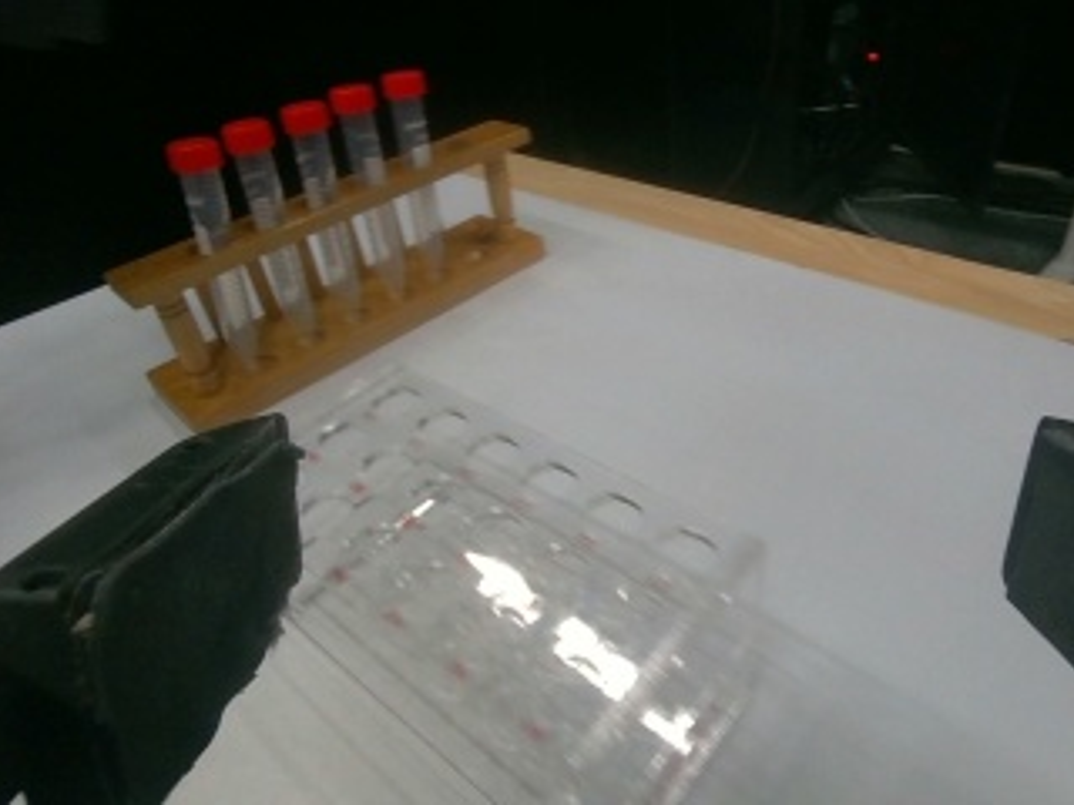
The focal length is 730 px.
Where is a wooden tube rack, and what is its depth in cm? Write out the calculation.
Position in the image: (209, 387)
Opposite edges: (319, 209), (373, 347)
Span in the image = sqrt((373 - 319)^2 + (347 - 209)^2) = 148 px
Actual span: about 8.2 cm
Distance = focal length * actual span / span in the image = 730 * 8.2 / 148 = 40.4 cm
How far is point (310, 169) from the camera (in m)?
0.370
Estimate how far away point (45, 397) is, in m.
0.413
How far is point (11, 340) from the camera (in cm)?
47.2
